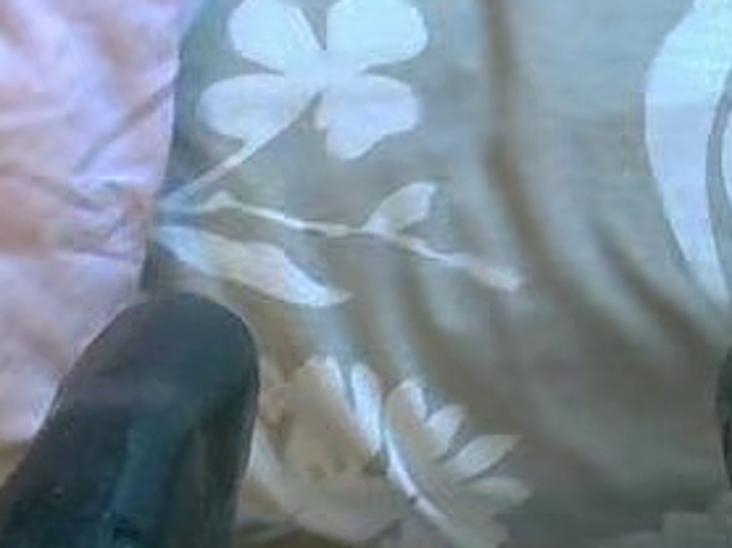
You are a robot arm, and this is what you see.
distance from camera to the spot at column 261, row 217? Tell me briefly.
Looks like 25.1 centimetres.

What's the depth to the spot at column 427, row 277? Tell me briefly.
I'd say 25.6 centimetres.

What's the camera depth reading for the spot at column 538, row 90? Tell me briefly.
Somewhere near 25.5 centimetres.

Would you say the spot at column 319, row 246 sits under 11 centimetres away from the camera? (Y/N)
N

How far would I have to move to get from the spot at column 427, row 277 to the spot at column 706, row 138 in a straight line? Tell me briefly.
I get 7.6 centimetres.

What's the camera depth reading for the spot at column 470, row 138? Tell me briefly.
Maybe 25.3 centimetres.

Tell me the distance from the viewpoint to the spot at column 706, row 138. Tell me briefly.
The spot at column 706, row 138 sits about 25.6 centimetres away.

